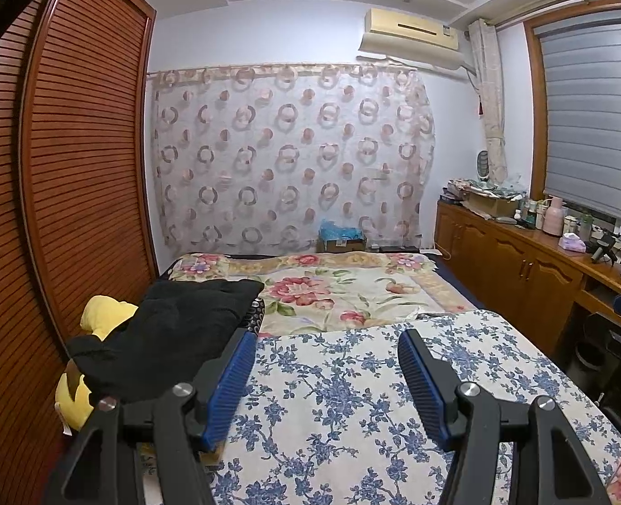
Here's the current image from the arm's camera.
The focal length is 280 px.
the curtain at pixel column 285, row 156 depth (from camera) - 2.00 metres
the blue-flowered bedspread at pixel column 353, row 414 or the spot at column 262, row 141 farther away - The spot at column 262, row 141
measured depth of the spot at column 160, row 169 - 1.90 metres
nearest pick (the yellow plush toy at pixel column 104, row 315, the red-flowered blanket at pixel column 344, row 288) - The yellow plush toy
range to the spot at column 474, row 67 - 1.69 metres
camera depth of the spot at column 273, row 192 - 2.08 metres
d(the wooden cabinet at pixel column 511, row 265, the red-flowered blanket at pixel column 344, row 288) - 1.06 metres
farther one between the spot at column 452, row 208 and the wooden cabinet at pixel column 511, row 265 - The spot at column 452, row 208
